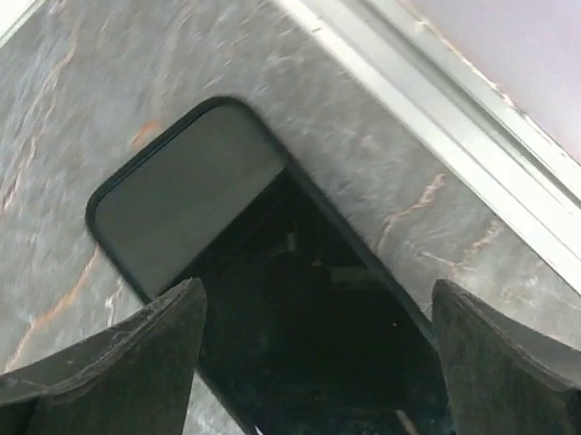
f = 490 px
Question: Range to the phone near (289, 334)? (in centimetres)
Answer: 17.3cm

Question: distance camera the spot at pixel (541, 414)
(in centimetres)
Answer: 7.3cm

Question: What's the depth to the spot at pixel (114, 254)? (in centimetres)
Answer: 18.1cm

